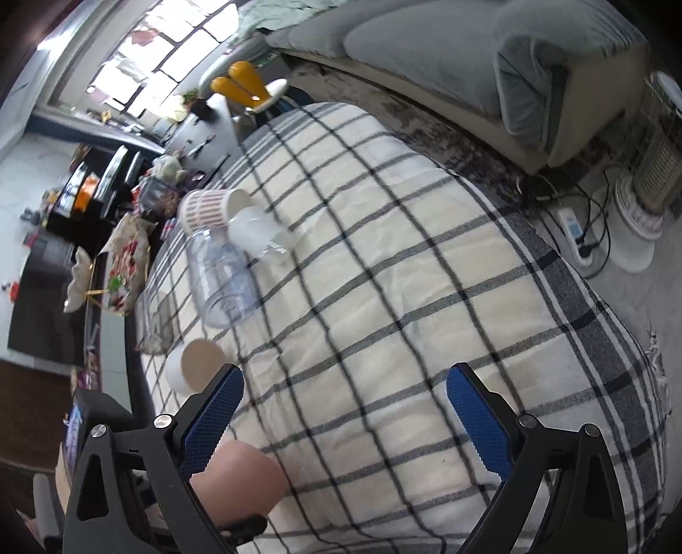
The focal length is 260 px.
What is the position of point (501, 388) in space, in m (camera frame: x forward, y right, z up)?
(0.154, 0.111, -0.067)

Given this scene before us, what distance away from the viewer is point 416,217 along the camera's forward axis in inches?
8.56

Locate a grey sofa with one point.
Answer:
(469, 51)

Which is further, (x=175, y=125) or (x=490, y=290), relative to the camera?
(x=175, y=125)

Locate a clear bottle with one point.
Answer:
[222,281]

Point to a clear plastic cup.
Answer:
(260, 239)

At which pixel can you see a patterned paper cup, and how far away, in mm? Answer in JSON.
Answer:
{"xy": [209, 209], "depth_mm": 288}

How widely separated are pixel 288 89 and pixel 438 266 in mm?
1383

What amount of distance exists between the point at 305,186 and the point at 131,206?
98.83 inches

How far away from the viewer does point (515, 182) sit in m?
0.626

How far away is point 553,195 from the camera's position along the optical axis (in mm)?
539

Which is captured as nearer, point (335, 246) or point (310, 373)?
point (310, 373)

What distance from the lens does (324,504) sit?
0.186m

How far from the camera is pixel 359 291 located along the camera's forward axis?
226mm

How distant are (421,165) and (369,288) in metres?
0.132

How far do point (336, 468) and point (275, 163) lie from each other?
1.238 feet

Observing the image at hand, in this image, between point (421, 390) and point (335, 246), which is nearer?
point (421, 390)

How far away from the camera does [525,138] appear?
34.6 cm

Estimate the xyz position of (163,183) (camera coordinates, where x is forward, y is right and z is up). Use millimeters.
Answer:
(620, -560, 340)

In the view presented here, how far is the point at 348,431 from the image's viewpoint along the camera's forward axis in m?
0.198

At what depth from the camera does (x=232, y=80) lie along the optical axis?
810 millimetres
